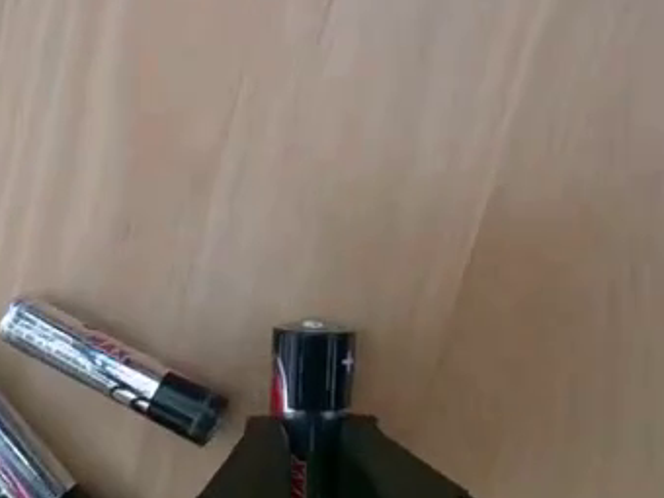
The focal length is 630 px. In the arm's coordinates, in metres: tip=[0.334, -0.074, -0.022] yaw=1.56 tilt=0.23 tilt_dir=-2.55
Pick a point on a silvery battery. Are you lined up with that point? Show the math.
Silvery battery: pixel (307, 452)
Going straight down, the gripper lands at: (323, 450)
Gap right in the image ≈ -0.002 m
Gap up in the image ≈ 0.004 m
Image right, in the arm's axes = (cos(yaw), sin(yaw)) = (cos(1.56), sin(1.56)) = (0.011, 1.000)
Image up, in the arm's axes = (-sin(yaw), cos(yaw)) = (-1.000, 0.011)
Move = gap right × image right + gap up × image up = -0.002 × (0.011, 1.000) + 0.004 × (-1.000, 0.011) = (-0.004, -0.002) m
New position = tip + move = (0.334, -0.074) + (-0.004, -0.002) = (0.330, -0.076) m
Distance to move = √((-0.004)² + (-0.002)²) = 0.004 m
Lined up (within 0.02 m)? 0.004 < 0.02, so yes
